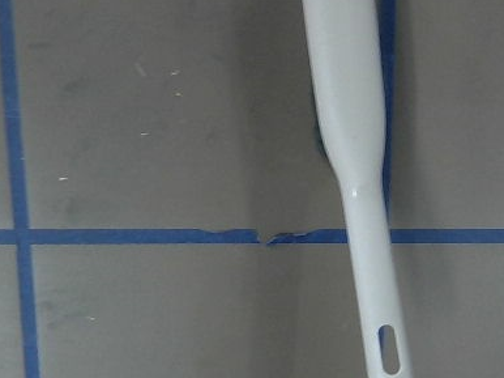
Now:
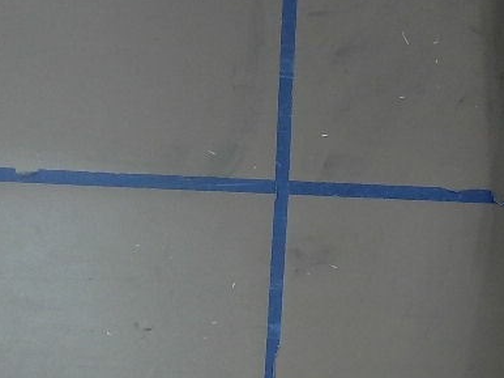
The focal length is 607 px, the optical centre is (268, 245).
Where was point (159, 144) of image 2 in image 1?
out of view
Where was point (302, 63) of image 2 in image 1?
[28, 101]
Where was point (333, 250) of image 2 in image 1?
[87, 301]
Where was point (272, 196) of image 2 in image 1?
[12, 247]
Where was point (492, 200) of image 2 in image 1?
[256, 240]
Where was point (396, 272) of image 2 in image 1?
[158, 321]
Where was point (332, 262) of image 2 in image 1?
[87, 313]
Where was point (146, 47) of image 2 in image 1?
out of view
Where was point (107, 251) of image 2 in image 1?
out of view
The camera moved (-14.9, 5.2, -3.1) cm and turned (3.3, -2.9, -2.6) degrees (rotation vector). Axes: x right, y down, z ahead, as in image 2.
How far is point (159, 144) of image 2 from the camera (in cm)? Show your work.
In image 1: out of view, so can't triangulate
Estimated depth: about 42.6 cm
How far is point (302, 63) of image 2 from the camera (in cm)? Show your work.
In image 1: (28, 101)
Lens distortion: small
With the camera's turn undone = (28, 101) rotated by (-3.3, 2.9, 2.6) degrees = (71, 130)
Shift in x = 71 - 302 = -231 px
Pixels from centre = 71 - 268 = -197 px
Depth = (focal length * move right - pixels from centre * move ahead) / shift = (607 * (-14.9) - (-197) * (-3.1)) / (-231) = (-9044.3 - 610.7) / (-231) = -9655 / (-231) = 41.8 cm
